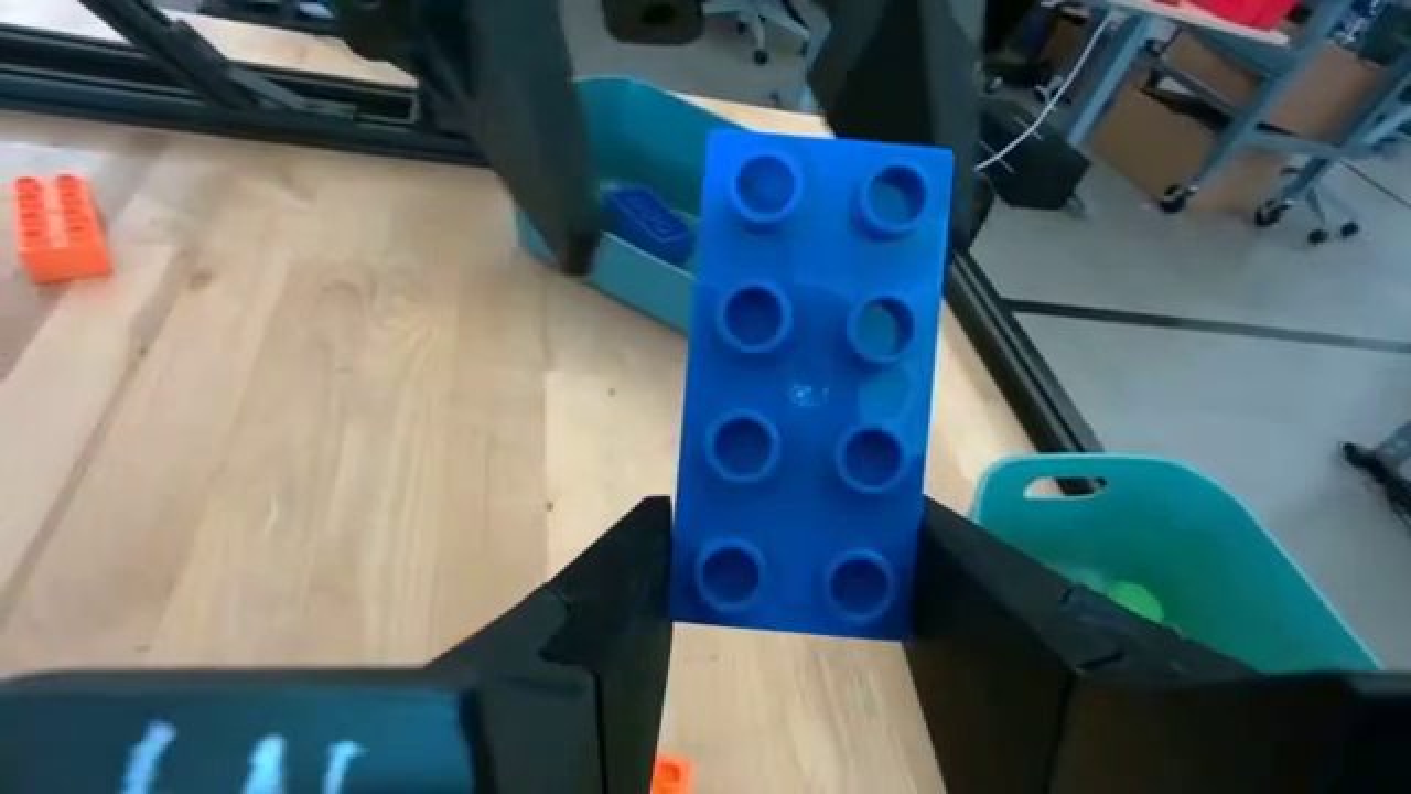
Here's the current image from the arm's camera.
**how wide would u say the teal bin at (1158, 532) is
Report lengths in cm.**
6.3 cm

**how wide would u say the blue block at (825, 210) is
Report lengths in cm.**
3.0 cm

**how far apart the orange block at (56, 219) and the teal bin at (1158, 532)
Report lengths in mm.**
567 mm

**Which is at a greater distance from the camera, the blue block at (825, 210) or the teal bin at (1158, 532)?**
The teal bin

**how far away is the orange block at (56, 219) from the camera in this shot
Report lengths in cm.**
35.6 cm

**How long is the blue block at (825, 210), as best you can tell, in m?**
0.062 m

